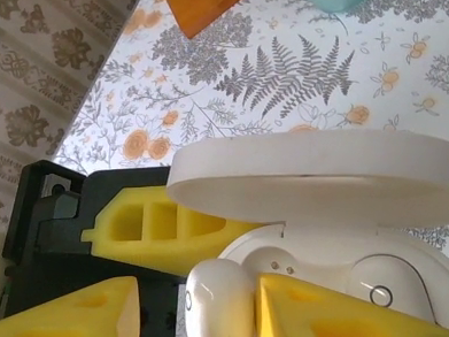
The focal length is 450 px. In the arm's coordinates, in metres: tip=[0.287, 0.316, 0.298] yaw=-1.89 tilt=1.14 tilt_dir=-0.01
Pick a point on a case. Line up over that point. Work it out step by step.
Case: pixel (419, 283)
Spot straight below the gripper: (198, 298)
Gap right in the image ≈ 0.040 m
Gap up in the image ≈ 0.000 m
Image right, in the arm's axes = (cos(yaw), sin(yaw)) = (cos(-1.89), sin(-1.89)) = (-0.314, -0.949)
Image up, in the arm's axes = (-sin(yaw), cos(yaw)) = (0.949, -0.314)
Move = gap right × image right + gap up × image up = 0.040 × (-0.314, -0.949) + 0.000 × (0.949, -0.314) = (-0.013, -0.038) m
Target = tip + move = (0.287, 0.316) + (-0.013, -0.038) = (0.274, 0.278) m
Distance to move = √((-0.013)² + (-0.038)²) = 0.040 m
Lined up before moving (within 0.02 m)? 0.040 ≥ 0.02, so no
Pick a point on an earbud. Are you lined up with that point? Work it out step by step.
Earbud: pixel (218, 311)
Spot straight below the gripper: (198, 298)
Gap right in the image ≈ 0.004 m
Gap up in the image ≈ -0.003 m
Image right, in the arm's axes = (cos(yaw), sin(yaw)) = (cos(-1.89), sin(-1.89)) = (-0.314, -0.949)
Image up, in the arm's axes = (-sin(yaw), cos(yaw)) = (0.949, -0.314)
Move = gap right × image right + gap up × image up = 0.004 × (-0.314, -0.949) + (-0.003) × (0.949, -0.314) = (-0.004, -0.003) m
Target = tip + move = (0.287, 0.316) + (-0.004, -0.003) = (0.283, 0.313) m
Distance to move = √((-0.004)² + (-0.003)²) = 0.005 m
Lined up (within 0.02 m)? 0.005 < 0.02, so yes
